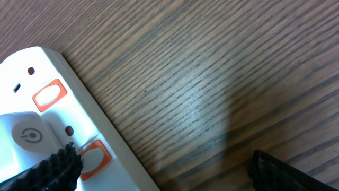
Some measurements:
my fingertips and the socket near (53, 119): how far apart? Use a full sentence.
The gap between the jaw tips and the socket near (53, 119) is about 0.080 m.

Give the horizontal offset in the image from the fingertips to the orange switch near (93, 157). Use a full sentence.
Measured sideways from the fingers, the position of the orange switch near (93, 157) is 0.046 m left.

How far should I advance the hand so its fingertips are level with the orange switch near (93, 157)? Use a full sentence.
The approach depth from the fingertips to the orange switch near (93, 157) is about 0.007 m.

